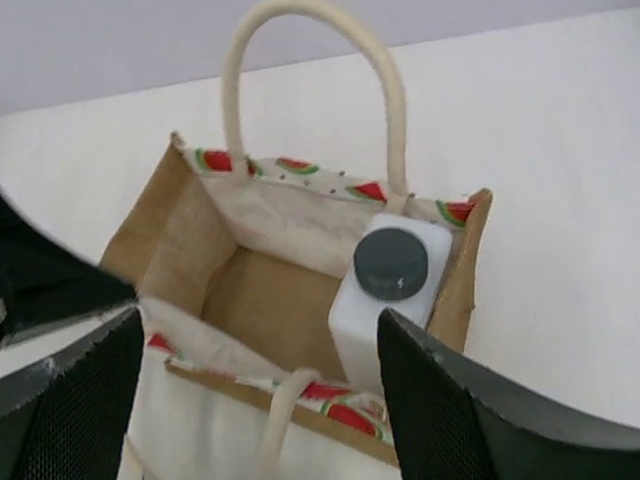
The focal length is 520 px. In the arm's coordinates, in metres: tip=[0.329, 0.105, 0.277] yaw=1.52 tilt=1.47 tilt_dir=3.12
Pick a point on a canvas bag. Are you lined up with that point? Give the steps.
Canvas bag: pixel (234, 245)
Going straight down, the gripper lands at: (353, 478)
Error right in the image ≈ -0.087 m
Error up in the image ≈ 0.194 m
Image right, in the arm's axes = (cos(yaw), sin(yaw)) = (cos(1.52), sin(1.52)) = (0.051, 0.999)
Image up, in the arm's axes = (-sin(yaw), cos(yaw)) = (-0.999, 0.051)
Move = error right × image right + error up × image up = -0.087 × (0.051, 0.999) + 0.194 × (-0.999, 0.051) = (-0.198, -0.077) m
Goal = tip + move = (0.329, 0.105) + (-0.198, -0.077) = (0.131, 0.028) m
Length of the move = √((-0.198)² + (-0.077)²) = 0.212 m
Lined up (within 0.02 m)? 0.212 ≥ 0.02, so no
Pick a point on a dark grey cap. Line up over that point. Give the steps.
Dark grey cap: pixel (390, 258)
Going straight down, the gripper lands at: (353, 478)
Error right in the image ≈ 0.042 m
Error up in the image ≈ 0.066 m
Image right, in the arm's axes = (cos(yaw), sin(yaw)) = (cos(1.52), sin(1.52)) = (0.051, 0.999)
Image up, in the arm's axes = (-sin(yaw), cos(yaw)) = (-0.999, 0.051)
Move = error right × image right + error up × image up = 0.042 × (0.051, 0.999) + 0.066 × (-0.999, 0.051) = (-0.064, 0.045) m
Goal = tip + move = (0.329, 0.105) + (-0.064, 0.045) = (0.265, 0.150) m
Length of the move = √((-0.064)² + 0.045²) = 0.078 m
Lined up already (within 0.02 m)? 0.078 ≥ 0.02, so no
